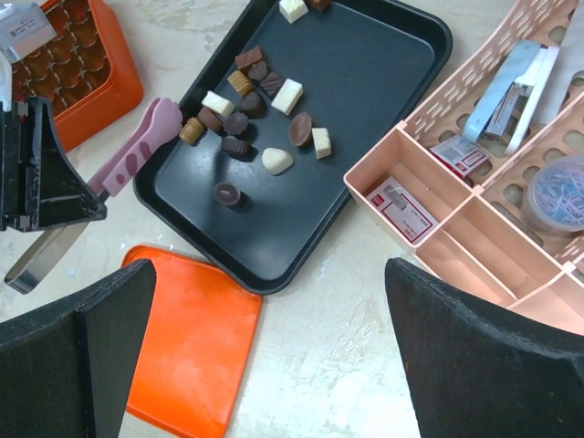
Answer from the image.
the spot at (232,327) to the spot at (140,287) depth separation (inches): 11.7
the spot at (395,72) depth (from camera) (inches): 17.2
lens-to-spot at (295,289) distance (inches): 16.6
Euclidean distance the spot at (295,289) to the spot at (167,291) (inches): 6.1
spatial distance the spot at (280,141) to the spot at (232,327) (inches): 8.5
depth of the spot at (280,141) (inches): 18.0
